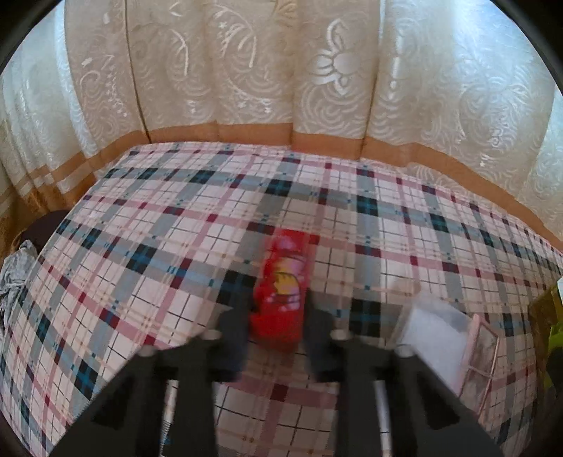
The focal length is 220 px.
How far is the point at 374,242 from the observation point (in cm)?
15.7

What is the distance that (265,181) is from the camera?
203 millimetres

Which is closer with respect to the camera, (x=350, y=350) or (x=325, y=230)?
(x=350, y=350)

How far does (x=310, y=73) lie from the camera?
16.7 cm

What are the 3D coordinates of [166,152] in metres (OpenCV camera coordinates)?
(-0.153, -0.123, 0.256)

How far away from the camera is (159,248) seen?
0.498 ft

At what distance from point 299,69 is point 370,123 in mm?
95

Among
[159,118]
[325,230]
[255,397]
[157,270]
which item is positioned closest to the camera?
[255,397]

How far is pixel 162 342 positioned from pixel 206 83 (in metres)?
0.27

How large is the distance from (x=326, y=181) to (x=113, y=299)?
216 millimetres

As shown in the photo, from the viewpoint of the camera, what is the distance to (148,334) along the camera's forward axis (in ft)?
0.36

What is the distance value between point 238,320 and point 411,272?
130 millimetres

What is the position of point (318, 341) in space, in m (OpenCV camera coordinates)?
(0.017, 0.039, 0.076)

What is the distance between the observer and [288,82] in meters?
0.18

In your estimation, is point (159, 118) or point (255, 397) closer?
point (255, 397)

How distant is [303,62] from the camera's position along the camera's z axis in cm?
15.9

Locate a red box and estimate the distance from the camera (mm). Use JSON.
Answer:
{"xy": [283, 285], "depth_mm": 100}

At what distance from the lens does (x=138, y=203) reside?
18.9cm
